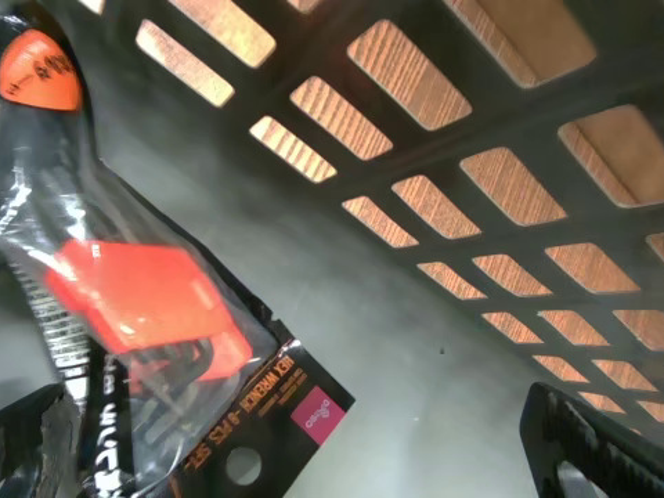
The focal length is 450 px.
Q1. So how far away from us is the surface at (x=310, y=249) in this picture? A rough figure will do.
A1. About 159 millimeters.

Q2. please estimate depth for the surface at (x=594, y=306)
A rough figure will do.
A2. About 144 millimeters.

Q3. From the camera, how far is the surface at (x=212, y=87)? A rough figure will do.
A3. About 128 millimeters.

Q4. Please report the distance between the lens and the surface at (x=649, y=461). A rough figure will do.
A4. About 66 millimeters.

